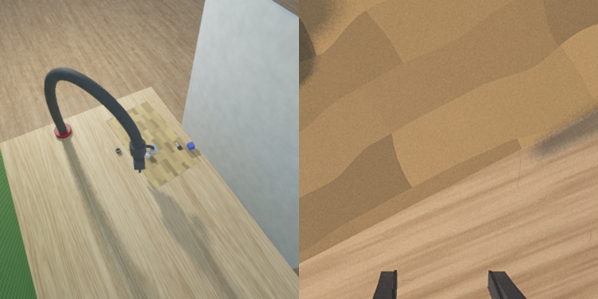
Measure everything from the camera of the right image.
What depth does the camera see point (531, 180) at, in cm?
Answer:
Roughly 16.7 cm
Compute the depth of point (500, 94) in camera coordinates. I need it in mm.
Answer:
Roughly 159 mm
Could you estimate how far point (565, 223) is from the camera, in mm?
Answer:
Roughly 172 mm
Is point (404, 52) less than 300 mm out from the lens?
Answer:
Yes
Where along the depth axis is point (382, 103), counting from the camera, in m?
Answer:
Roughly 0.155 m
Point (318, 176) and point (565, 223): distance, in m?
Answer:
Roughly 0.099 m
